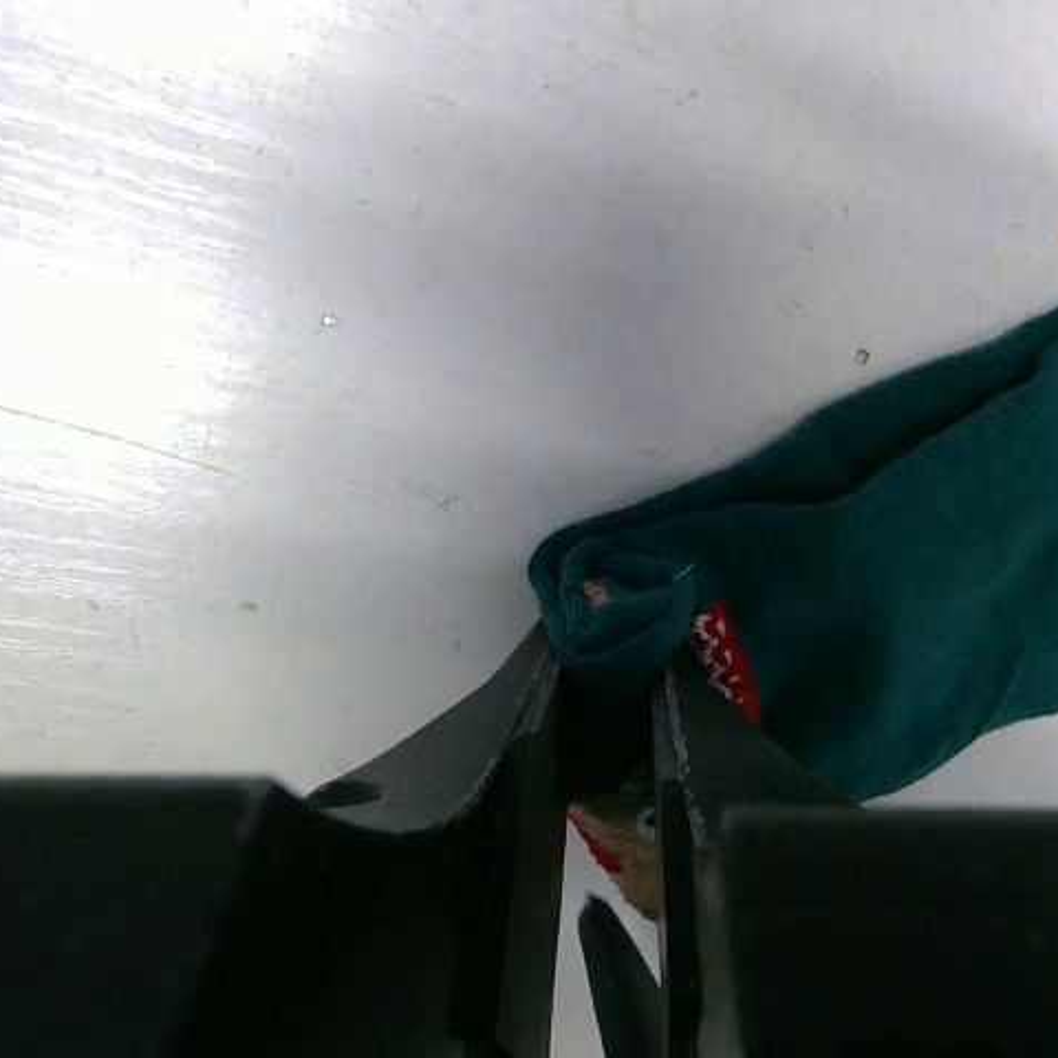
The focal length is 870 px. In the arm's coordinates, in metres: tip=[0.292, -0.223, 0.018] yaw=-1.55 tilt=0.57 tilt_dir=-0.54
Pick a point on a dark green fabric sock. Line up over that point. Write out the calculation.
Dark green fabric sock: pixel (1039, 505)
Going straight down, the gripper lands at: (600, 609)
Gap right in the image ≈ 0.085 m
Gap up in the image ≈ 0.015 m
Image right, in the arm's axes = (cos(yaw), sin(yaw)) = (cos(-1.55), sin(-1.55)) = (0.021, -1.000)
Image up, in the arm's axes = (-sin(yaw), cos(yaw)) = (1.000, 0.021)
Move = gap right × image right + gap up × image up = 0.085 × (0.021, -1.000) + 0.015 × (1.000, 0.021) = (0.017, -0.085) m
Target = tip + move = (0.292, -0.223) + (0.017, -0.085) = (0.309, -0.308) m
Length of the move = √(0.017² + (-0.085)²) = 0.087 m
Lined up already (within 0.02 m)? 0.087 ≥ 0.02, so no
